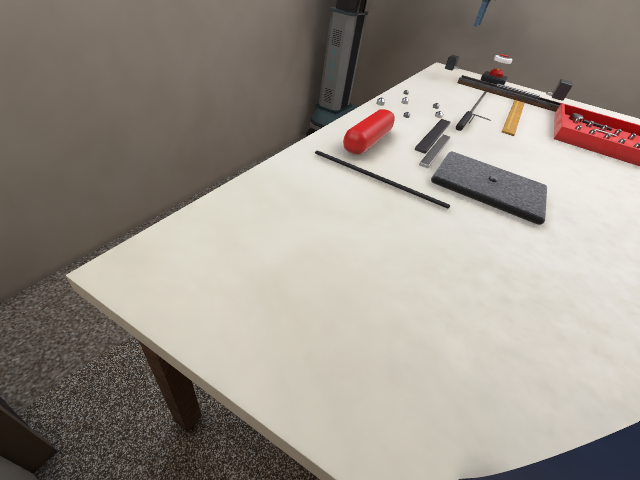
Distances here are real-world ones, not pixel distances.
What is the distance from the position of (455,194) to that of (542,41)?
89.39 inches

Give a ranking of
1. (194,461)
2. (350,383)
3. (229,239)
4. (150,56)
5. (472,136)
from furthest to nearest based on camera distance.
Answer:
(150,56) > (472,136) > (194,461) > (229,239) > (350,383)

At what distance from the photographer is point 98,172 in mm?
1367

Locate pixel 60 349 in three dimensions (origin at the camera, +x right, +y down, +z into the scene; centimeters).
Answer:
(-93.6, 39.5, 116.4)

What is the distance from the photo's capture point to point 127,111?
1.360 m

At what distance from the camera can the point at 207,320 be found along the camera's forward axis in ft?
1.624

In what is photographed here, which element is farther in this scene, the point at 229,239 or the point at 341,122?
the point at 341,122

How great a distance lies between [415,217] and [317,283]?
331 millimetres

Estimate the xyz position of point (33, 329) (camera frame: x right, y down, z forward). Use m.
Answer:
(-1.068, 0.334, 1.204)

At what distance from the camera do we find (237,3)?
1598mm

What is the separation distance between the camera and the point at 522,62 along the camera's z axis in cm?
241.6

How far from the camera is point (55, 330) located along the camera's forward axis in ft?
3.978

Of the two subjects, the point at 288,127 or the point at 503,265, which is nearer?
the point at 503,265

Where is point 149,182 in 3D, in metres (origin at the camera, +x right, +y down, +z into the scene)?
(-0.851, -0.287, 1.612)

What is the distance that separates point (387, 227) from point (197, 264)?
0.408 meters

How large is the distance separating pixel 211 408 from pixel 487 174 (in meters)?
1.154

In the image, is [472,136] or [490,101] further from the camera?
[490,101]

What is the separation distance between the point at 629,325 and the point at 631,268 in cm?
21.1

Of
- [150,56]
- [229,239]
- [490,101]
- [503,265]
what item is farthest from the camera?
[490,101]

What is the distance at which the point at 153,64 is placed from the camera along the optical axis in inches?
53.86

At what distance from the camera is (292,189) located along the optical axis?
788 mm

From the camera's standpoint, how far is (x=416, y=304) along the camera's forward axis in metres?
0.576

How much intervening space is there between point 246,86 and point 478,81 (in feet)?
4.301
